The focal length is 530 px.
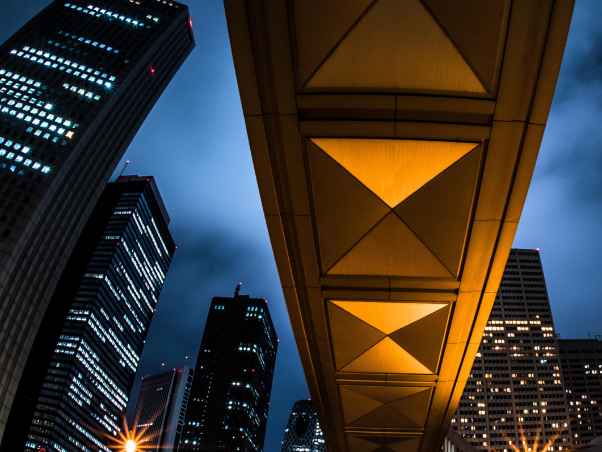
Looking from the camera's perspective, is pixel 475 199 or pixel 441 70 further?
pixel 475 199

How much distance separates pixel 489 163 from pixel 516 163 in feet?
1.61

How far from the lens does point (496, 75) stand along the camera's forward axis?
26.0 feet

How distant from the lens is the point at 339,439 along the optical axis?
24585 mm

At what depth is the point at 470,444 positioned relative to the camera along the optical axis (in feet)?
201

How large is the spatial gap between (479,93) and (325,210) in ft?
13.1

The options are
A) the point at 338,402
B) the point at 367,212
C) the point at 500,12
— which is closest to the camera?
the point at 500,12

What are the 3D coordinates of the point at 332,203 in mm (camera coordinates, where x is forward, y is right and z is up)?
(10820, 726, 434)

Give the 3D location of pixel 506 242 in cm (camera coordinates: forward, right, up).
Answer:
(1104, 453, -34)

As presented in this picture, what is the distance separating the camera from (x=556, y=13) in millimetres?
6948

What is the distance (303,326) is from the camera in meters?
15.6

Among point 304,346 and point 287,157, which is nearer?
point 287,157

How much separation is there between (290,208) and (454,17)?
503 centimetres

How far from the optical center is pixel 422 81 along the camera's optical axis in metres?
8.35

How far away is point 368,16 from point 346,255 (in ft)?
18.9

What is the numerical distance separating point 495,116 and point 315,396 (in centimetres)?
1470

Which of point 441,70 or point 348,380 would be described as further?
point 348,380

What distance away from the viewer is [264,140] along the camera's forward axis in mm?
9687

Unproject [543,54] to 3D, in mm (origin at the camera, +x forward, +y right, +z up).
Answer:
(7436, 3529, 2469)

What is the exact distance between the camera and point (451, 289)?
12786 mm

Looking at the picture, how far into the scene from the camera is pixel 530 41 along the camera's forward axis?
7.31 m

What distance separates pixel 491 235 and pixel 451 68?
4149 millimetres

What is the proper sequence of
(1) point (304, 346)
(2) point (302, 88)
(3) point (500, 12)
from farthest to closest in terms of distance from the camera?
1. (1) point (304, 346)
2. (2) point (302, 88)
3. (3) point (500, 12)
